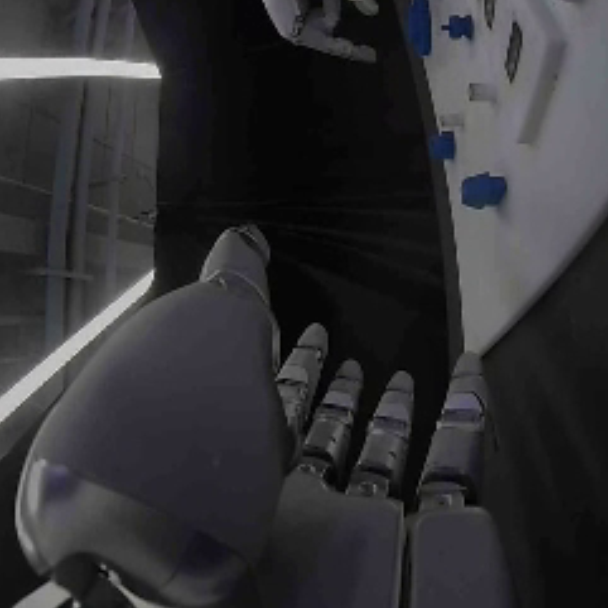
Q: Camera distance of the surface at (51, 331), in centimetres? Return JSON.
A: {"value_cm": 179.2}
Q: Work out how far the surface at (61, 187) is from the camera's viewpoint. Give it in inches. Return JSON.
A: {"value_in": 72.5}
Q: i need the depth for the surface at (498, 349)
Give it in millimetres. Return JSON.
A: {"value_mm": 181}
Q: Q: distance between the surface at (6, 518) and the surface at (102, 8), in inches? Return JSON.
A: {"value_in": 119.6}
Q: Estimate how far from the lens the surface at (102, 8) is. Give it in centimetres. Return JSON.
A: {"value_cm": 210.8}
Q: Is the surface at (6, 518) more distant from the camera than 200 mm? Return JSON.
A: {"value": true}
